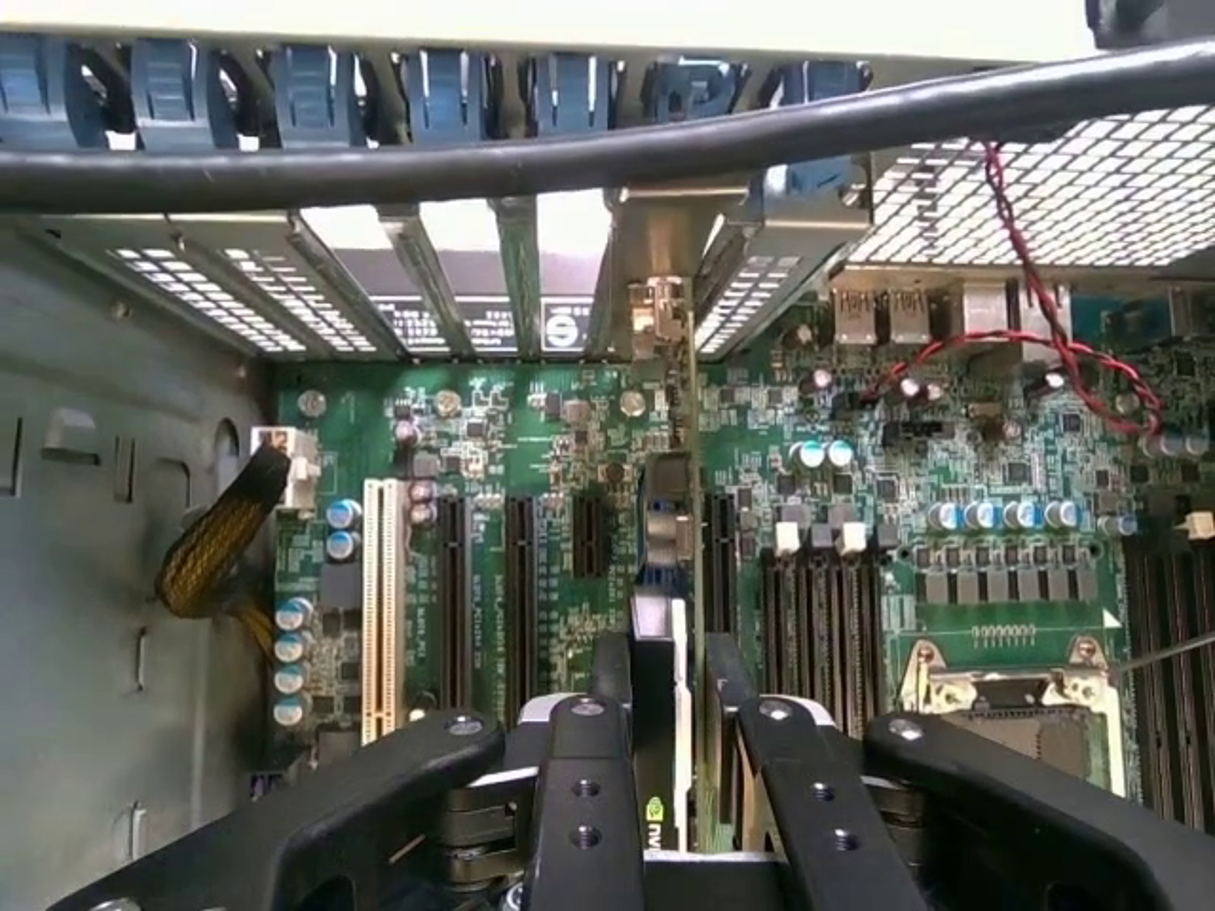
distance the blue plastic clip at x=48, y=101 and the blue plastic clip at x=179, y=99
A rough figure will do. ~19 mm
